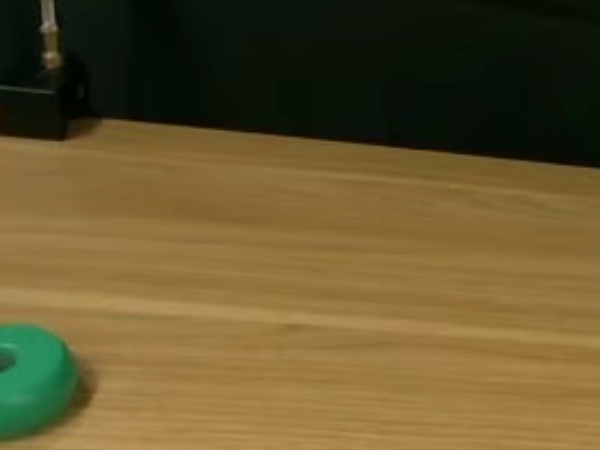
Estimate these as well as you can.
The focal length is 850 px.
[request] I need the depth offset of pixel (64, 109) relative to pixel (233, 303), please. Use centimetres. No need to be exact. Digits only.
[reply] 17
[request] Out of pixel (101, 335) and pixel (144, 11), which one is the farther away?
[reply] pixel (144, 11)
[request] Which object, pixel (94, 53) or pixel (564, 207), has more distance to the camera?
[reply] pixel (94, 53)
[request] Find the depth of pixel (131, 42). Use centimetres. No need to be exact. Digits only.
[reply] 73
[request] Please compute the straight-line distance between pixel (94, 53) and pixel (144, 11). Use centimetres. No need to be exact. Digits only.
[reply] 6
